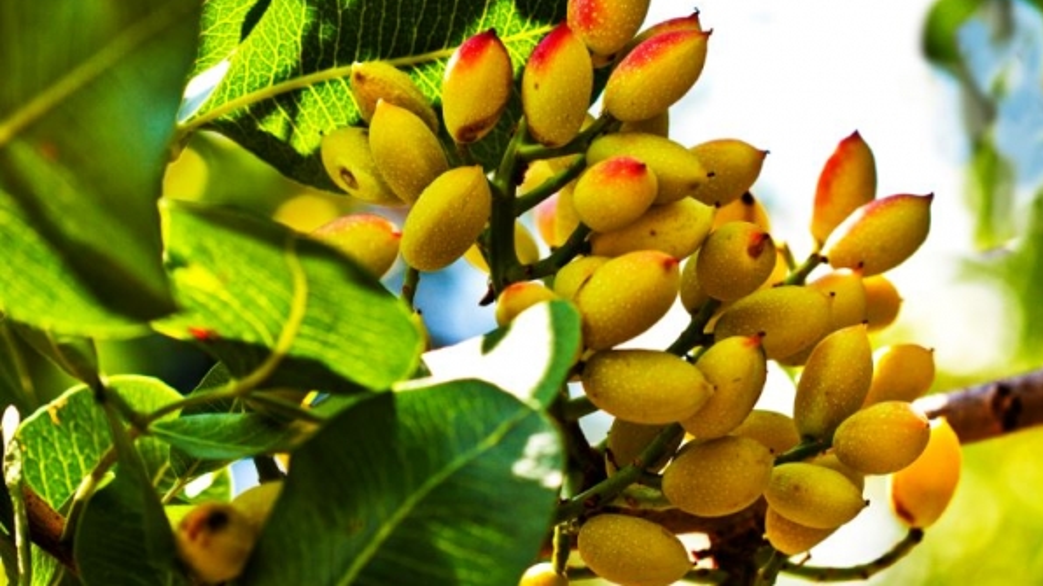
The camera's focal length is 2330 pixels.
**Question:** what depth is pixel x=303, y=373 at
Report lengths in inches. Answer in JSON.
**Answer:** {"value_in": 12.7}

**Question:** Depth ordering question: pixel x=534, y=16 in front of the green leaf near x=284, y=305 relative to the camera? Answer in JSON.
**Answer:** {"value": false}

**Question:** I'd like the distance from the camera to the fruit stalk near x=620, y=476. Report lengths in inches. Answer in JSON.
**Answer:** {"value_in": 14.4}

**Question:** From the camera, how far is the leaf stem near x=265, y=364, in inches? Answer in JSON.
**Answer:** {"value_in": 12.8}

**Question:** please estimate depth for pixel x=275, y=105
Report lengths in inches. Answer in JSON.
**Answer:** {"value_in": 16.6}

**Question:** Please give distance of the leaf stem near x=265, y=364 from the fruit stalk near x=620, y=476. Report lengths in inches. Answer in JSON.
**Answer:** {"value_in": 2.7}

**Question:** Estimate how far from the lens pixel x=394, y=105 is. Report lengths in inches. Answer in JSON.
**Answer:** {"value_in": 15.0}

